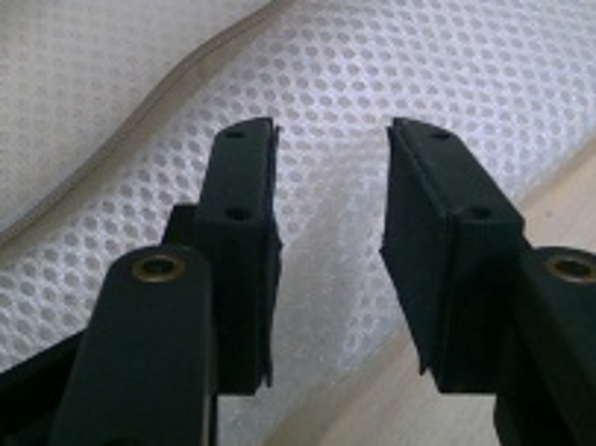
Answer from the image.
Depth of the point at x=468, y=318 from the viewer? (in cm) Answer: 8.1 centimetres.
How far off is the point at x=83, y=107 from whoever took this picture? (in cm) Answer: 13.6 centimetres.
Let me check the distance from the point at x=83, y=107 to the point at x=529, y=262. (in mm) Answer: 100 millimetres.
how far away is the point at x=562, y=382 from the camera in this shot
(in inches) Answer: 2.5 inches.
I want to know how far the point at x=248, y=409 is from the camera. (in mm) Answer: 112 millimetres.
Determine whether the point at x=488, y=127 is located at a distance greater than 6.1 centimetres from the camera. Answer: Yep.
